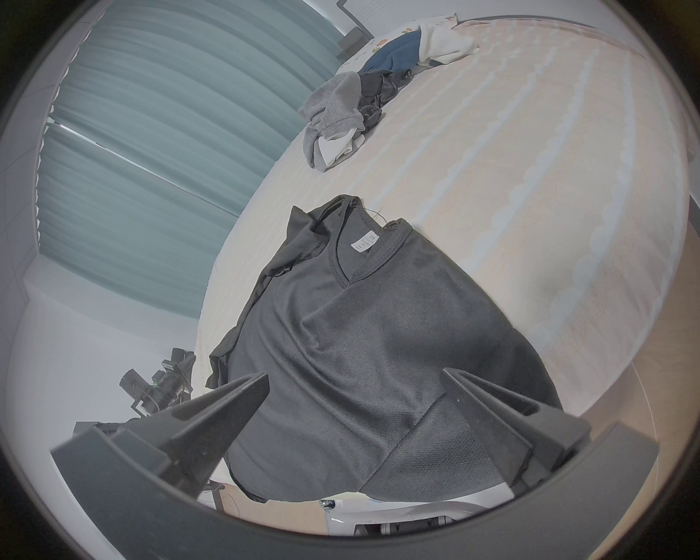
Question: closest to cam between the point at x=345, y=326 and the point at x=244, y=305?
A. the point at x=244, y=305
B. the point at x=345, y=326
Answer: B

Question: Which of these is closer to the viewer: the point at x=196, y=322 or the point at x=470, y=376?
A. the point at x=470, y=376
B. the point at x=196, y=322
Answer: A

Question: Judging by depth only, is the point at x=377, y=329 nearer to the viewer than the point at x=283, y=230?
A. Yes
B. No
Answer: A

